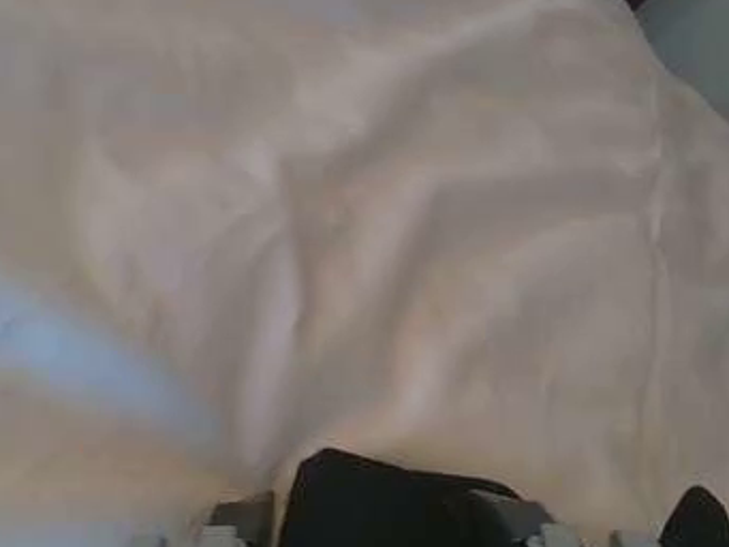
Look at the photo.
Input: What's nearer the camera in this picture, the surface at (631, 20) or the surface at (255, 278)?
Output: The surface at (255, 278)
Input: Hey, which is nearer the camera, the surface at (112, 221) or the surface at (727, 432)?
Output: The surface at (112, 221)
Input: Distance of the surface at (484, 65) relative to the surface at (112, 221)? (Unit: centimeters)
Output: 38.6 cm
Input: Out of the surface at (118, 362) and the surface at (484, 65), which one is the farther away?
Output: The surface at (484, 65)
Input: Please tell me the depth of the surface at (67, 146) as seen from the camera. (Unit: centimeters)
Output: 22.6 cm
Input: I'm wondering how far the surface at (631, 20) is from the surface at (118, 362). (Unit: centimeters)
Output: 116.5 cm
